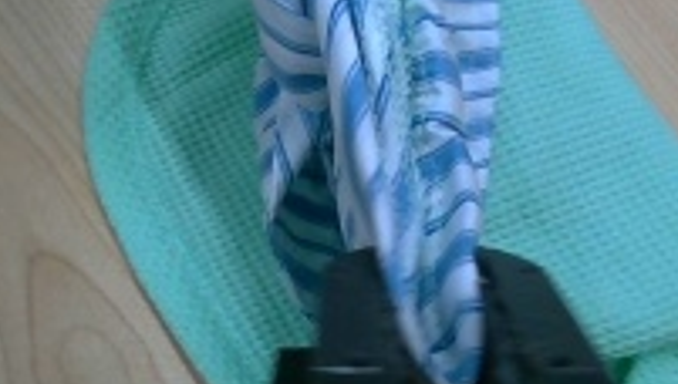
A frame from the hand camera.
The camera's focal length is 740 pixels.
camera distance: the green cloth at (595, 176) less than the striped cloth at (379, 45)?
no
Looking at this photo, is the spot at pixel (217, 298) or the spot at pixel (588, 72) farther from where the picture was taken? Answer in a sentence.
Given the spot at pixel (217, 298) and the spot at pixel (588, 72), the farther one from the lens is the spot at pixel (588, 72).
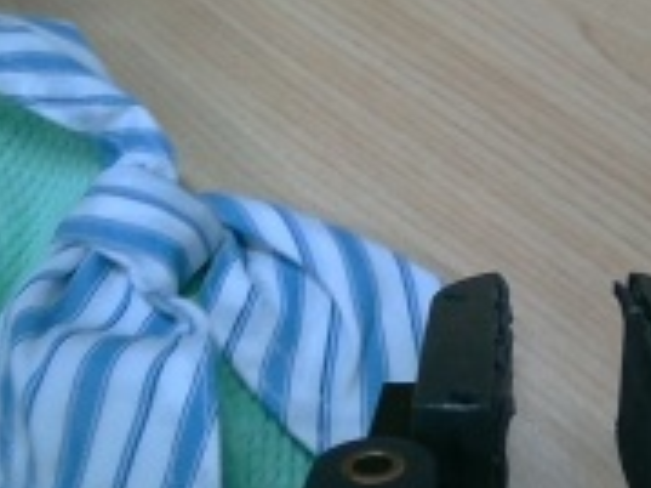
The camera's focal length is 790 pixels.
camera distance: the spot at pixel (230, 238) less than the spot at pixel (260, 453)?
no
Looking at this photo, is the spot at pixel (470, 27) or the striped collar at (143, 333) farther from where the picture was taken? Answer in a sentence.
Given the spot at pixel (470, 27) and the striped collar at (143, 333), the farther one from the lens is the spot at pixel (470, 27).
